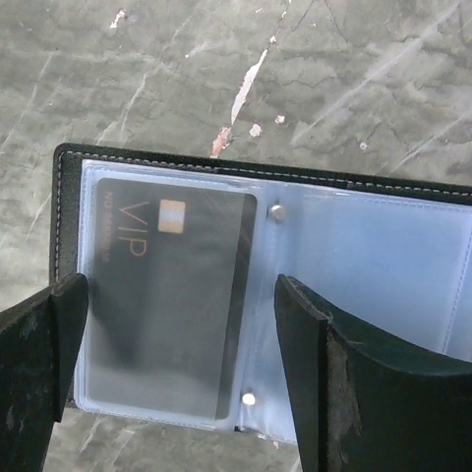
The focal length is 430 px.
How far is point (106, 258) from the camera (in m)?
0.154
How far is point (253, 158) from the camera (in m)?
0.147
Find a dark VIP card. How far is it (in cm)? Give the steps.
Location: (172, 240)
Edges: (92, 288), (243, 307)
Apparent span = sqrt((243 - 92)**2 + (307 - 288)**2) = 152 px
Physical span ~ 5.6 cm
Depth = focal length * physical span / apparent span = 430 * 5.6 / 152 = 15.8 cm
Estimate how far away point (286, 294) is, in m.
0.130
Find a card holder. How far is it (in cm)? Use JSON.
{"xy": [401, 248], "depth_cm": 14.1}
